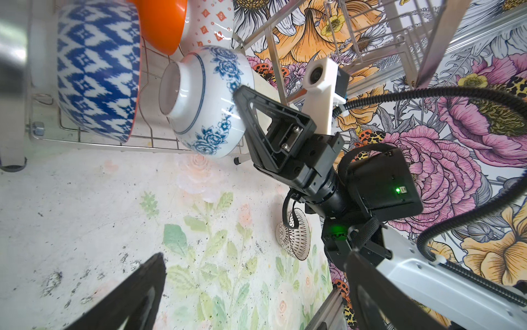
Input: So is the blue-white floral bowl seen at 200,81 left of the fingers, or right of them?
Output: left
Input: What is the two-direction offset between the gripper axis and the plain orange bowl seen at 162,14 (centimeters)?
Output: 10.5 centimeters to the left / 13.1 centimeters up
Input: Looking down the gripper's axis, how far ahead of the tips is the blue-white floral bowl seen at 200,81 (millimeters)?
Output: 112 millimeters
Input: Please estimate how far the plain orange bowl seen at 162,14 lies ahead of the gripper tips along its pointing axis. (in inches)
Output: 7.7 inches
